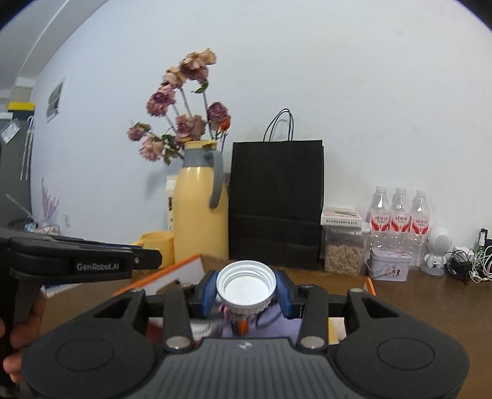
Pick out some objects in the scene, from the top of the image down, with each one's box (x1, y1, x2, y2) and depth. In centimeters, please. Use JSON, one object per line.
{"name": "dried pink flower", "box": [179, 52, 208, 84], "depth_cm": 39.8}
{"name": "dried pink flower", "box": [163, 67, 187, 88], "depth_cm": 51.9}
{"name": "dried pink flower", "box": [146, 84, 176, 117], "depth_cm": 58.2}
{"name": "dried pink flower", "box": [207, 102, 229, 131], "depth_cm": 52.4}
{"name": "dried pink flower", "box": [175, 114, 206, 147], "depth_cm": 53.6}
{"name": "dried pink flower", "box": [127, 122, 151, 141], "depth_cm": 64.6}
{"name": "dried pink flower", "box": [140, 135, 164, 162], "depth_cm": 57.0}
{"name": "yellow thermos jug", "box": [173, 140, 228, 262], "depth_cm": 50.4}
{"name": "black paper bag", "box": [229, 140, 324, 269], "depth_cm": 58.2}
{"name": "clear plastic bottle", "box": [366, 186, 390, 250], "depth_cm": 54.3}
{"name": "clear plastic bottle", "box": [388, 187, 411, 251], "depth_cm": 51.8}
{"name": "clear plastic bottle", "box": [410, 190, 430, 269], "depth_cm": 49.7}
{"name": "clear plastic food container", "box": [324, 223, 370, 275], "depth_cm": 51.5}
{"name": "yellow mug", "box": [133, 230, 174, 268], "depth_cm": 54.5}
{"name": "small white box", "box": [368, 248, 411, 282], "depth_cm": 47.3}

